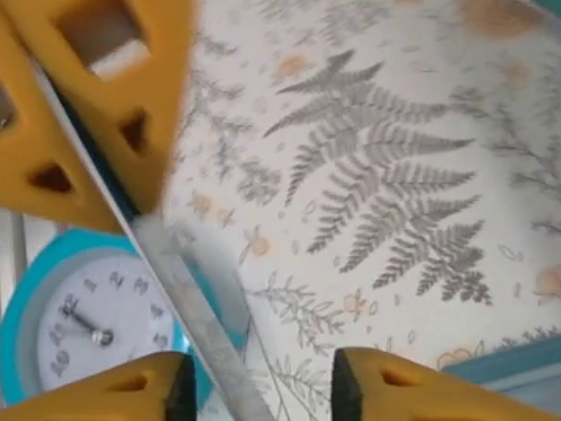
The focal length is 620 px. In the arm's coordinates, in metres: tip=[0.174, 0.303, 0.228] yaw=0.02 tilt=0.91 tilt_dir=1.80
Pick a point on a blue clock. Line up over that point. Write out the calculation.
Blue clock: at (87, 313)
Where the gripper would land: (264, 381)
Gap right in the image ≈ -0.143 m
Gap up in the image ≈ 0.049 m
Image right, in the arm's axes = (cos(yaw), sin(yaw)) = (cos(0.02), sin(0.02)) = (1.000, 0.020)
Image up, in the arm's axes = (-sin(yaw), cos(yaw)) = (-0.020, 1.000)
Move = gap right × image right + gap up × image up = -0.143 × (1.000, 0.020) + 0.049 × (-0.020, 1.000) = (-0.144, 0.046) m
Goal = tip + move = (0.174, 0.303) + (-0.144, 0.046) = (0.030, 0.349) m
Distance to move = √((-0.144)² + 0.046²) = 0.151 m
Lined up already (within 0.02 m)? 0.151 ≥ 0.02, so no
